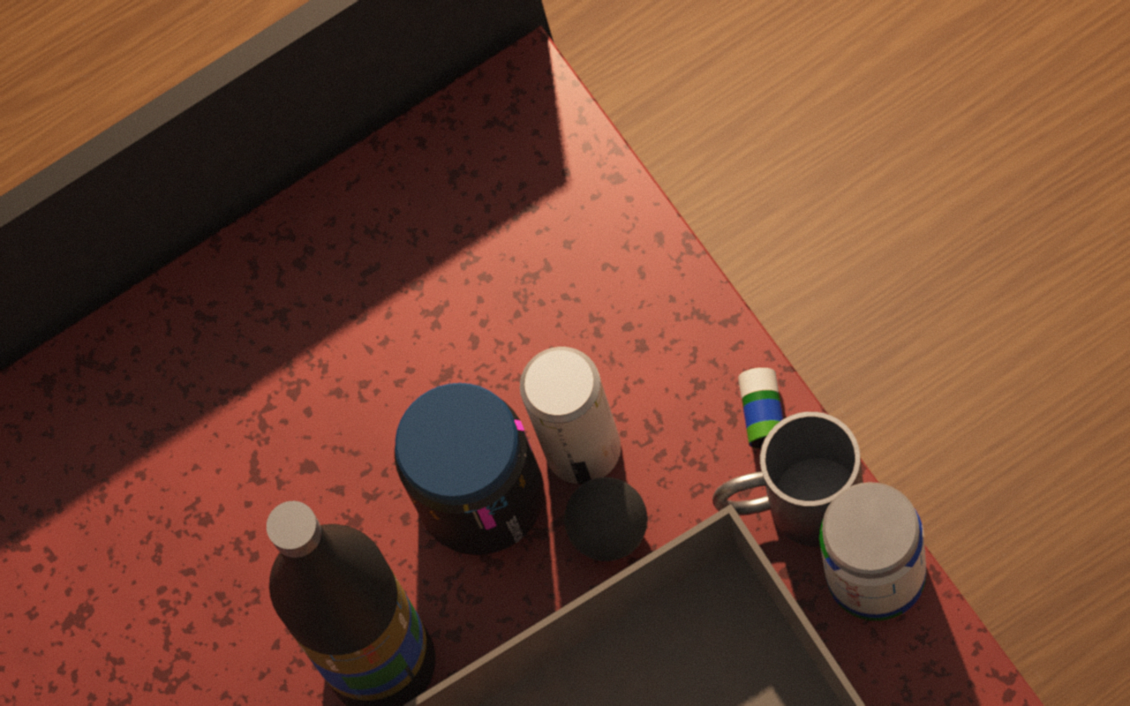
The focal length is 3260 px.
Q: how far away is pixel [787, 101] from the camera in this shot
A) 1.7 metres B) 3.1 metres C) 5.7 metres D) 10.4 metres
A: B
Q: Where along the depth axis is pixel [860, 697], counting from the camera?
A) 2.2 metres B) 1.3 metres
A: A
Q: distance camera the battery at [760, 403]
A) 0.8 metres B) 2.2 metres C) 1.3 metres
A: B
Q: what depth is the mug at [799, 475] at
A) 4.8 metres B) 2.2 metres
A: B
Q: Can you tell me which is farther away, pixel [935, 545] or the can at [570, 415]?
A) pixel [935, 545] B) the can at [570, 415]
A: A
